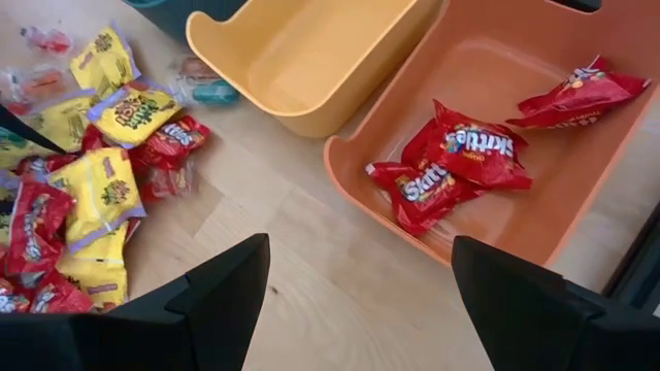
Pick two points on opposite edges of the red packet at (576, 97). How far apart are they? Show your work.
Actual span ≈ 3.4 cm
Edge pixels: (566, 81), (592, 123)
Span in pixels = √((592 - 566)² + (123 - 81)²) = 49 px
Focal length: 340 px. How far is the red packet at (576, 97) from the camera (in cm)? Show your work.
Depth = focal length × actual span / span in pixels = 340 × 3.4 / 49 = 23.6 cm
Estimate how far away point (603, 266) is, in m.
0.24
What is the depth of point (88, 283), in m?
0.30
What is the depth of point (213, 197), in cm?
31.0
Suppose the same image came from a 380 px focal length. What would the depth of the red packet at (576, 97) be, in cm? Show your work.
Depth = focal length × actual span / span in pixels = 380 × 3.4 / 49 = 26.4 cm
